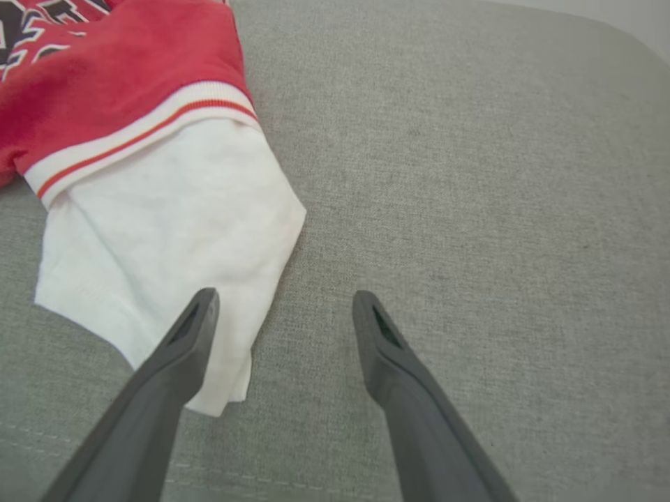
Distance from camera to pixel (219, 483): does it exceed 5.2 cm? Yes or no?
yes
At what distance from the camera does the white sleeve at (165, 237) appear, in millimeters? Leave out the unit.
117
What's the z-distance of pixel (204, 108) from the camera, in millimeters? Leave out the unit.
117
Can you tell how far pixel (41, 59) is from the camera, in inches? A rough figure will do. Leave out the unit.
5
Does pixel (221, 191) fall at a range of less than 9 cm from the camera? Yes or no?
no
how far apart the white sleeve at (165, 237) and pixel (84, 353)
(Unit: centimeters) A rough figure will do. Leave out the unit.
6
